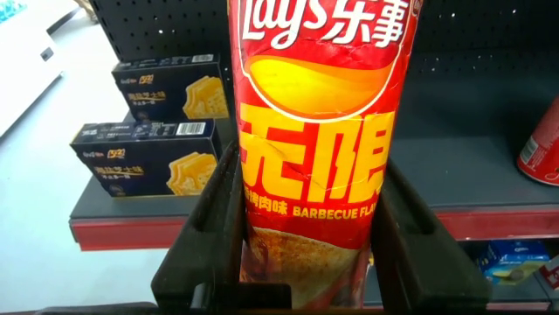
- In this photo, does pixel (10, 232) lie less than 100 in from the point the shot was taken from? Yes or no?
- Yes.
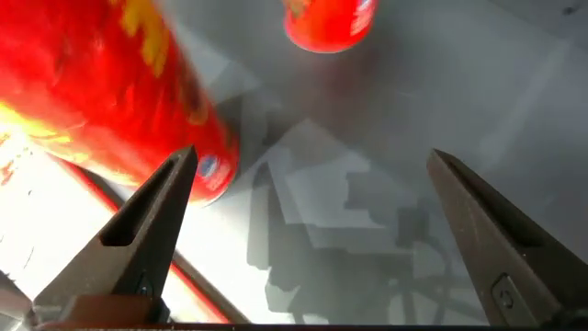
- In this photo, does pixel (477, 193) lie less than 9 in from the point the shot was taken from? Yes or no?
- Yes.
